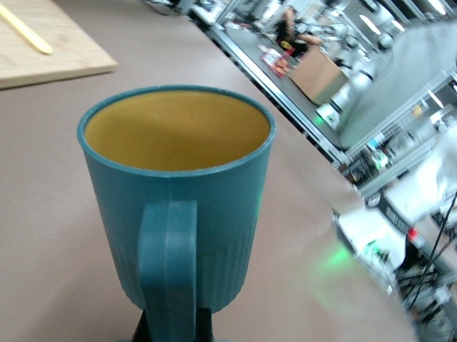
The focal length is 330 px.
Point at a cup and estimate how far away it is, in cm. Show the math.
Location: (176, 154)
Opposite edges: (163, 86), (226, 304)
Apparent size = sqrt((226 - 163)**2 + (304 - 86)**2) = 227 px
Actual size ~ 11.0 cm
Depth = focal length * actual size / apparent size = 330 * 11.0 / 227 = 16.0 cm
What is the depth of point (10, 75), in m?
0.371
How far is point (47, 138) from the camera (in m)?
0.366
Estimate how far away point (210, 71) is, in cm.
113.1
